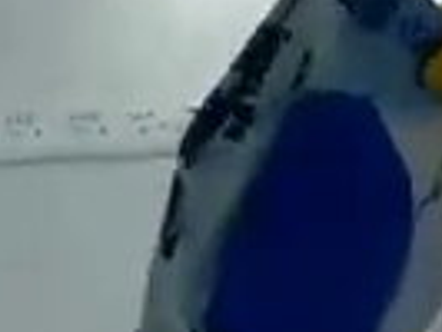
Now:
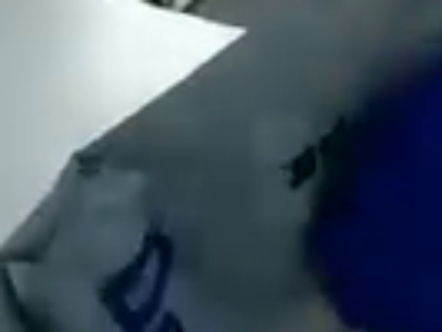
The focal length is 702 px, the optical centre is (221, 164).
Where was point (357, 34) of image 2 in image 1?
moved
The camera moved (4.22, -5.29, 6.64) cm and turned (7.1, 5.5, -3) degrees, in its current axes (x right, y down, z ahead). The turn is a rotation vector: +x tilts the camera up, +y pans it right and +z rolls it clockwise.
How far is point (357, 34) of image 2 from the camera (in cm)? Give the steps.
In image 1: it moved, so can't triangulate
Depth by eye ≈ 11.9 cm
